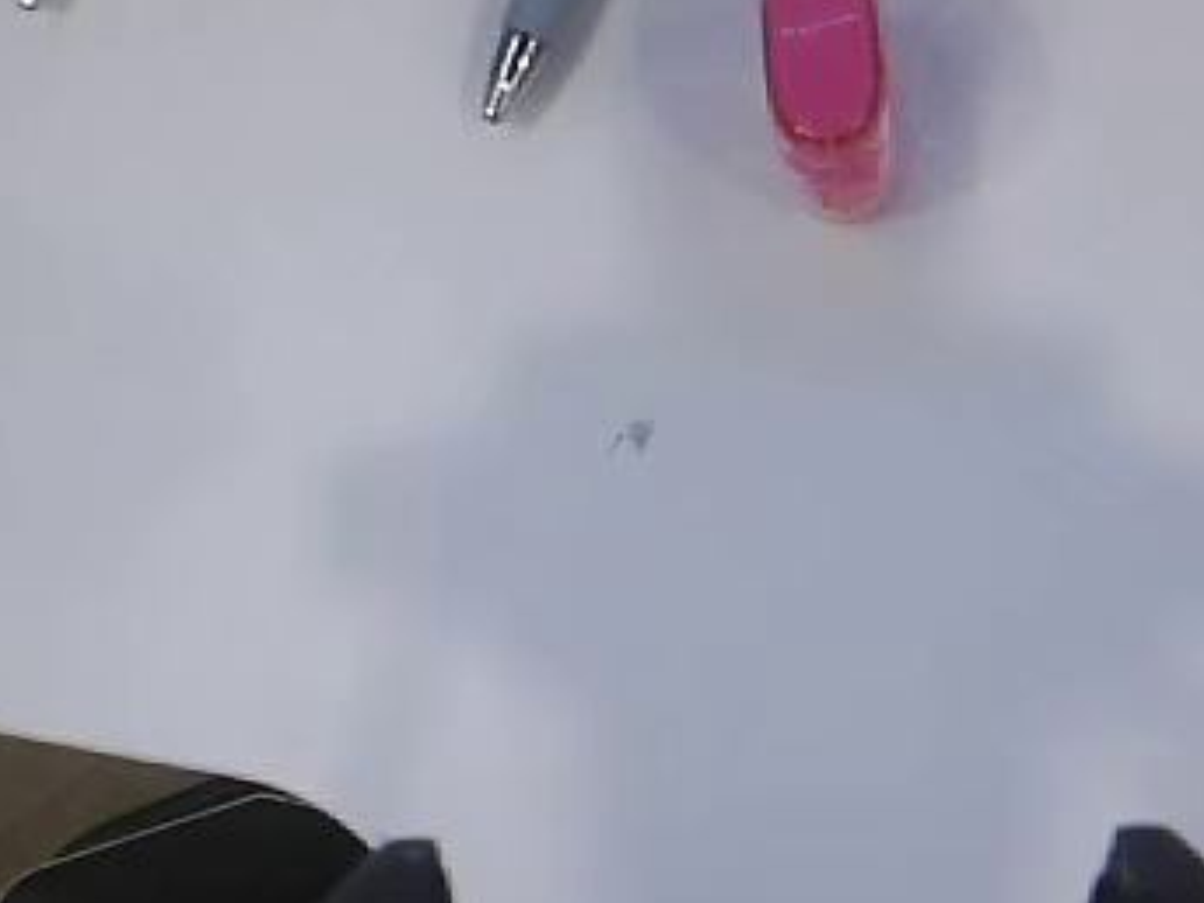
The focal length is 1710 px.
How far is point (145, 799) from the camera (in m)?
1.087
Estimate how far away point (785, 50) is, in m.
0.274
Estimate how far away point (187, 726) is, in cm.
31.4
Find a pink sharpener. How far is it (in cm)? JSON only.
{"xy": [817, 12], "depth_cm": 27.6}
